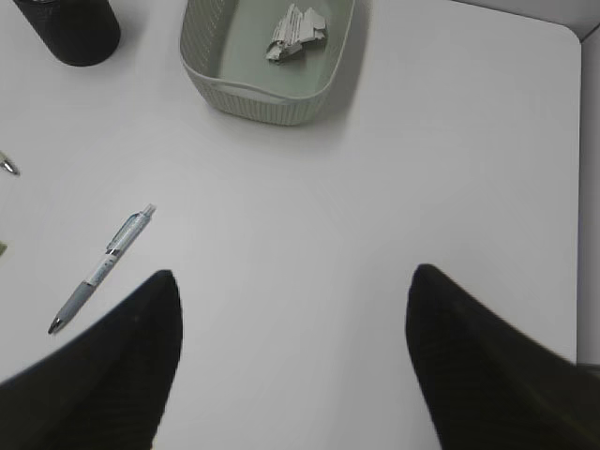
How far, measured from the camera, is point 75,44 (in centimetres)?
46.4

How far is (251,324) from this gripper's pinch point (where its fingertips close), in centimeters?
32.9

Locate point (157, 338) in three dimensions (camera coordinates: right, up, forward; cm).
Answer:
(-3.1, -2.9, 10.1)

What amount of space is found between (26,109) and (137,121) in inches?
4.41

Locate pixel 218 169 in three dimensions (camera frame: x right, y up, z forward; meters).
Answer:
(-0.086, 0.040, 0.474)

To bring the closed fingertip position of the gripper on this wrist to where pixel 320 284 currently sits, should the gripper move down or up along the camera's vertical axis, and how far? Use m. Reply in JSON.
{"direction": "down", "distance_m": 0.050}

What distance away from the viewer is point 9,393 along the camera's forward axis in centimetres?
6.8

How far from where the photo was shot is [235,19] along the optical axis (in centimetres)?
51.7

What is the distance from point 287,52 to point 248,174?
0.465 feet

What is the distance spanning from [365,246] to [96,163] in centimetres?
28.4

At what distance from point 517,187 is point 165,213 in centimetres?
36.6

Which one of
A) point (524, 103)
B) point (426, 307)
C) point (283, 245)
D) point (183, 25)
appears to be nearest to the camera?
point (426, 307)

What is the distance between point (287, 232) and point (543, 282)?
261mm

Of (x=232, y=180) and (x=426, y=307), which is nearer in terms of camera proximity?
(x=426, y=307)

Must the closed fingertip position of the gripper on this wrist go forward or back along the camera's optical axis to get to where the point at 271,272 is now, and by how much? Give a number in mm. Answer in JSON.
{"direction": "forward", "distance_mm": 329}

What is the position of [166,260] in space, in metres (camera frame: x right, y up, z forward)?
(-0.131, -0.051, 0.447)

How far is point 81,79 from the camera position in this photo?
48.9 centimetres

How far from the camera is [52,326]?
1.377 feet

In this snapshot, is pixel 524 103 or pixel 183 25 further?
pixel 524 103

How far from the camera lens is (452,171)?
48.9 centimetres

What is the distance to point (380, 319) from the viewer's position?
1.459 feet

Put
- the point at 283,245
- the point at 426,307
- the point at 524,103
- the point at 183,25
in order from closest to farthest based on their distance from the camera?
the point at 426,307 < the point at 183,25 < the point at 283,245 < the point at 524,103

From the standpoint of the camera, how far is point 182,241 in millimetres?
453

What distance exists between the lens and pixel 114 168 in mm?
467

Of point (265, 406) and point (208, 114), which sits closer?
point (265, 406)

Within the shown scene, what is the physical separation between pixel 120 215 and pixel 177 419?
19.8 centimetres

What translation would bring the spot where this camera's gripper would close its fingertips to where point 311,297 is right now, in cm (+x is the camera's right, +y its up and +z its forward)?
(1.1, -6.2, 32.5)
